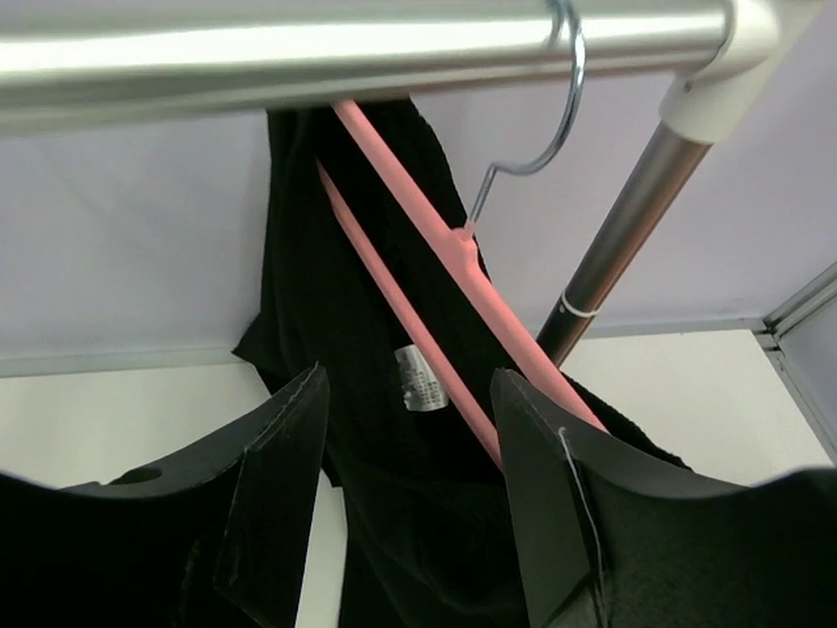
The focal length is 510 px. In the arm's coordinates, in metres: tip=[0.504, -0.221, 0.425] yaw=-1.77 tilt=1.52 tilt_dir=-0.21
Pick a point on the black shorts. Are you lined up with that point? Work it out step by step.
Black shorts: pixel (394, 433)
Going straight down, the gripper lands at: (343, 603)
Offset right in the picture ≈ 0.007 m
Offset up in the picture ≈ 0.031 m
Picture right, in the arm's axes = (cos(yaw), sin(yaw)) = (cos(-1.77), sin(-1.77)) = (-0.198, -0.980)
Picture up, in the arm's axes = (-sin(yaw), cos(yaw)) = (0.980, -0.198)
Move = offset right × picture right + offset up × picture up = 0.007 × (-0.198, -0.980) + 0.031 × (0.980, -0.198) = (0.029, -0.013) m
Goal = tip + move = (0.504, -0.221) + (0.029, -0.013) = (0.533, -0.234) m
Distance to move = √(0.029² + (-0.013)²) = 0.032 m
Lined up (within 0.02 m)? 0.032 ≥ 0.02, so no
